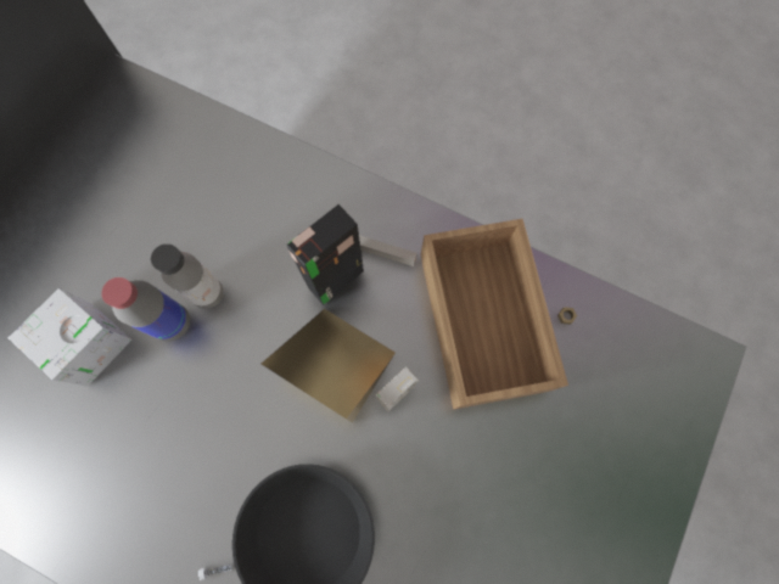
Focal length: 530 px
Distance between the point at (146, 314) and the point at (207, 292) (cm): 8 cm
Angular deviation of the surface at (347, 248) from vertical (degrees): 0 degrees
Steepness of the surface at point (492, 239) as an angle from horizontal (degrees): 90 degrees
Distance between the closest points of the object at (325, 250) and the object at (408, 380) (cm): 13 cm
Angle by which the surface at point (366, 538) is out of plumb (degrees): 23 degrees
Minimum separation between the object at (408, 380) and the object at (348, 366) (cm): 1 cm
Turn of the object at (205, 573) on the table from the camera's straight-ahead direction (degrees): 77 degrees
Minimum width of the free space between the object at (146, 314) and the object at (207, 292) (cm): 1 cm
